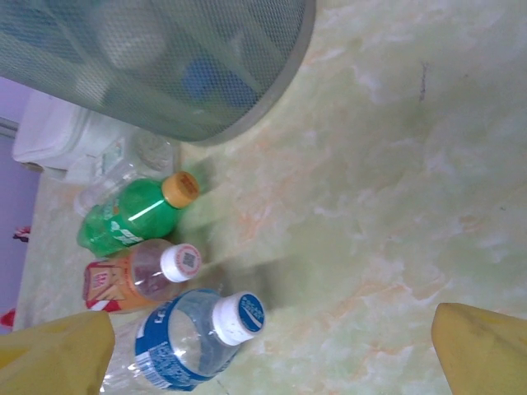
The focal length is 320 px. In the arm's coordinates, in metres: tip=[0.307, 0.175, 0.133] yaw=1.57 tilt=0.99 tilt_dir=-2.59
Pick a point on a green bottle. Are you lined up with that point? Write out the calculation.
Green bottle: at (143, 211)
Where the gripper would land if lowered straight down: (407, 317)
Gap right in the picture: about -0.200 m
Gap up in the picture: about 0.096 m
Picture right, in the arm's axes = (cos(yaw), sin(yaw)) = (cos(1.57), sin(1.57)) = (0.001, 1.000)
Picture up, in the arm's axes = (-sin(yaw), cos(yaw)) = (-1.000, 0.001)
Move = gap right * picture right + gap up * picture up = -0.200 * (0.001, 1.000) + 0.096 * (-1.000, 0.001) = (-0.096, -0.200) m
Goal = tip + move = (0.307, 0.175) + (-0.096, -0.200) = (0.211, -0.025) m
Length of the move = sqrt((-0.096)^2 + (-0.200)^2) = 0.222 m
Lined up (within 0.02 m)? 0.222 >= 0.02, so no
